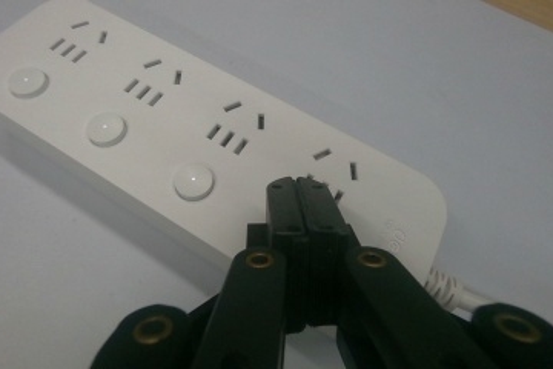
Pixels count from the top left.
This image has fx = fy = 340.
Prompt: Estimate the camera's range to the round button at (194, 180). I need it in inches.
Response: 4.8 inches

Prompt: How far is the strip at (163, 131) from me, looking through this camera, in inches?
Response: 5.2 inches

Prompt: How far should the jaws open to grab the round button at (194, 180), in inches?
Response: 0.6 inches

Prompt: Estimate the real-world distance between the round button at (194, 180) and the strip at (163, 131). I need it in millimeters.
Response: 26 millimeters

